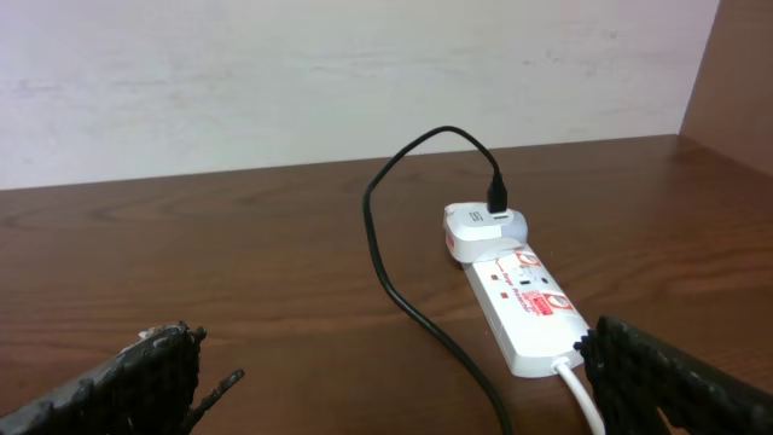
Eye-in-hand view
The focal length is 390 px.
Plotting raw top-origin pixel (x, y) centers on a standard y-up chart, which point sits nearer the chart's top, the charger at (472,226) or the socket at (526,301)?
The socket
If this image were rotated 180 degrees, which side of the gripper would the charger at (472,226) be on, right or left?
Left
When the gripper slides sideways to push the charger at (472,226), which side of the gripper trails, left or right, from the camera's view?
Left
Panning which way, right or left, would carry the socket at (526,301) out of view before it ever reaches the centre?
Left
